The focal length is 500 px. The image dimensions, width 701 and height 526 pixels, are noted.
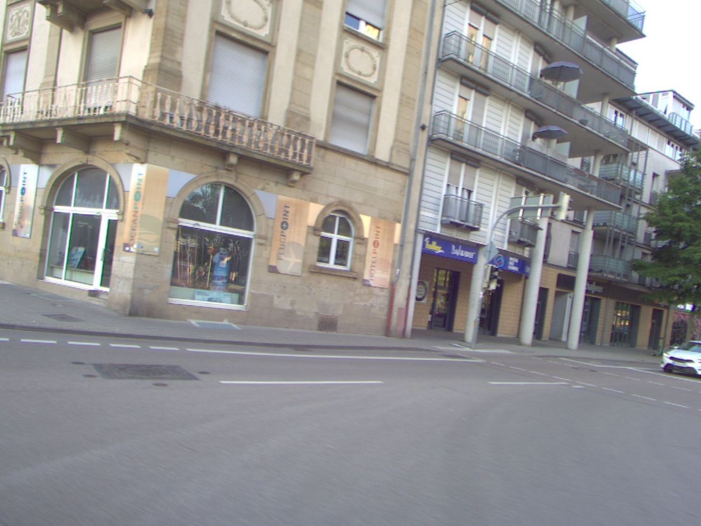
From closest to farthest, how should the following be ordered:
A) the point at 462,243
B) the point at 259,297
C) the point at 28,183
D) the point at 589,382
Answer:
the point at 589,382 → the point at 259,297 → the point at 28,183 → the point at 462,243

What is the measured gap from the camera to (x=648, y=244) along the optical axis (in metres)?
35.6

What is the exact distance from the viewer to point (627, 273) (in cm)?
3164

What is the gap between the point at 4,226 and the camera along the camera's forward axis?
53.9ft

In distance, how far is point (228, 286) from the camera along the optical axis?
16120mm

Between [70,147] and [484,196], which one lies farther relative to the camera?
[484,196]

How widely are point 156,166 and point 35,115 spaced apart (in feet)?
14.0

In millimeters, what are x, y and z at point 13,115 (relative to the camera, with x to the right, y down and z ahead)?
(-10194, -4275, 15429)

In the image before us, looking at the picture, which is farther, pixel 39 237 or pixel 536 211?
pixel 536 211

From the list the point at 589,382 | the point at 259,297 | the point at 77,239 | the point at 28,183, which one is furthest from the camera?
the point at 77,239

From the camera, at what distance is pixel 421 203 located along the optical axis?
1836 centimetres

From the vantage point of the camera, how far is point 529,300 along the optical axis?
74.4 ft

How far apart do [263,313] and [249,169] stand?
4.02 m

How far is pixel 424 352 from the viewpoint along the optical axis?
15236mm

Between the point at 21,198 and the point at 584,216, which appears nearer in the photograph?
the point at 21,198

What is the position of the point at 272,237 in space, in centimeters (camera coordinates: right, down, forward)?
(-230, -71, 1489)

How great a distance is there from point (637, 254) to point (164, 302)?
109 feet

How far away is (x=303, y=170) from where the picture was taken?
14.9 meters

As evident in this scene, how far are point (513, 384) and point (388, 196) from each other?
831 cm

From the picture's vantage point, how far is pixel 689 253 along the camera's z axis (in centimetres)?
2841

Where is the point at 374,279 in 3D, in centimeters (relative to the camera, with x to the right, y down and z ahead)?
(81, 54, 1699)

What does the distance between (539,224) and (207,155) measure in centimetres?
1481

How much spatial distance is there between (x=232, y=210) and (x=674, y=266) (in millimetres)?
26484
